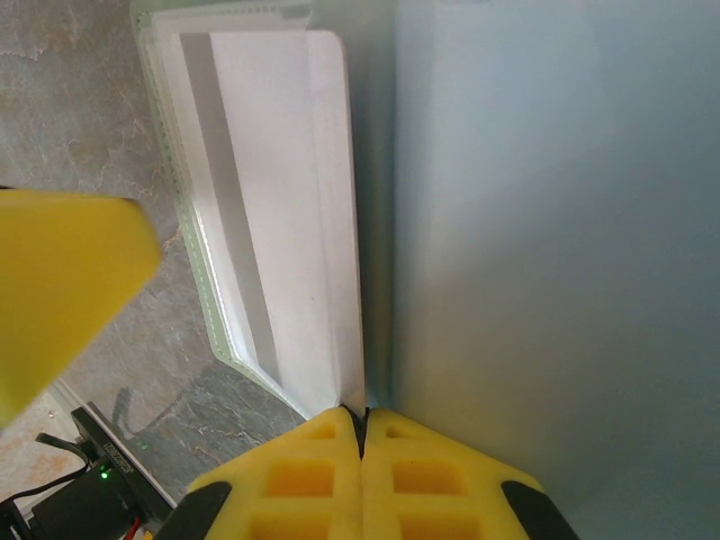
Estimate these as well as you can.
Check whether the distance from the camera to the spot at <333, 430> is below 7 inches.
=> Yes
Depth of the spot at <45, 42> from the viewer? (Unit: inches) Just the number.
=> 6.0
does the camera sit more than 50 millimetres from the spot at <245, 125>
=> Yes
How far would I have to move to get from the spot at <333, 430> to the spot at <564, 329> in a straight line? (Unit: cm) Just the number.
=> 4.4
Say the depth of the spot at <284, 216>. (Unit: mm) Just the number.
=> 95
